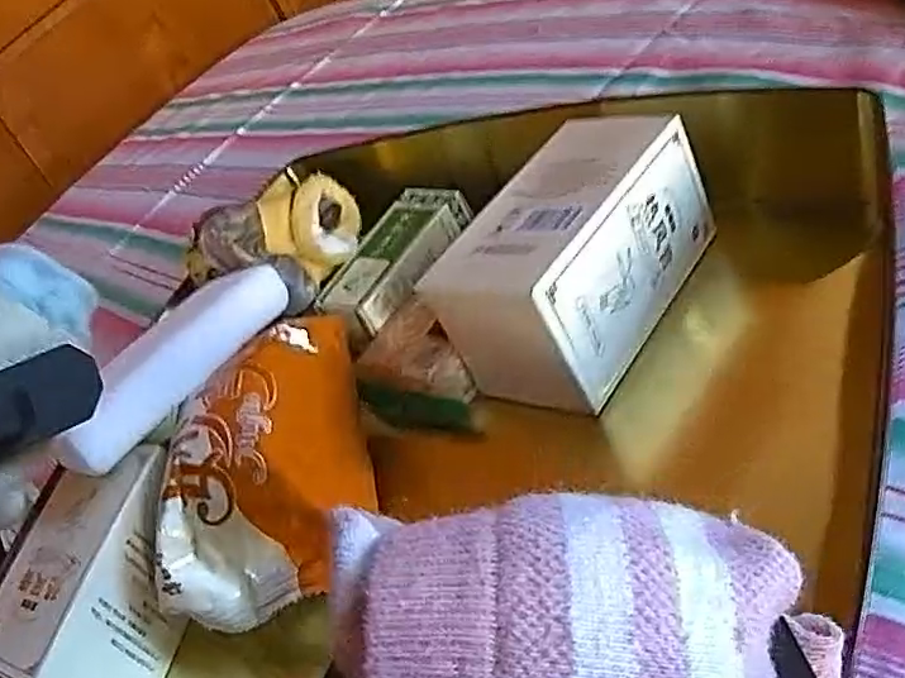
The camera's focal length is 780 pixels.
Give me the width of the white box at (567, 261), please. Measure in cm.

6.7 centimeters

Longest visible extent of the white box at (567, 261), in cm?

11.3 centimeters

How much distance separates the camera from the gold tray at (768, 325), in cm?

25.2 centimeters

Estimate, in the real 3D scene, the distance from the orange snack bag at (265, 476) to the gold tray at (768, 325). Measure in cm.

16.5 centimeters

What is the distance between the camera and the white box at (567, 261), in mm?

215 millimeters

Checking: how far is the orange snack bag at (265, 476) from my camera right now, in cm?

20.6 centimeters

